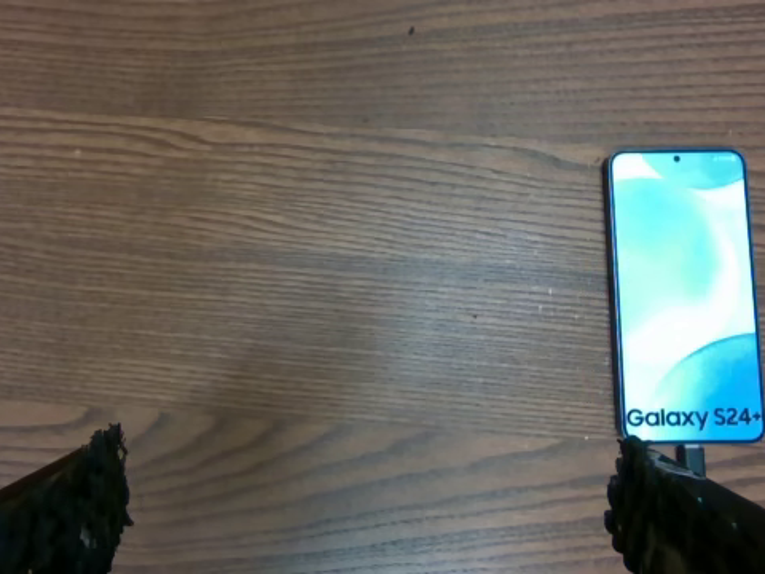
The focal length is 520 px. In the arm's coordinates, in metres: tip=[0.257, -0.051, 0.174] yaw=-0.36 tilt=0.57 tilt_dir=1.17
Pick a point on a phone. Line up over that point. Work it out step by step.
Phone: pixel (681, 252)
Where the gripper would land: (366, 390)
Offset right in the image ≈ 0.170 m
Offset up in the image ≈ 0.075 m
Image right, in the arm's axes = (cos(yaw), sin(yaw)) = (cos(-0.36), sin(-0.36)) = (0.936, -0.352)
Image up, in the arm's axes = (-sin(yaw), cos(yaw)) = (0.352, 0.936)
Move = offset right × image right + offset up × image up = 0.170 × (0.936, -0.352) + 0.075 × (0.352, 0.936) = (0.186, 0.010) m
Target = tip + move = (0.257, -0.051) + (0.186, 0.010) = (0.443, -0.041) m
Length of the move = √(0.186² + 0.010²) = 0.186 m
Lined up before the move (within 0.02 m)? 0.186 ≥ 0.02, so no
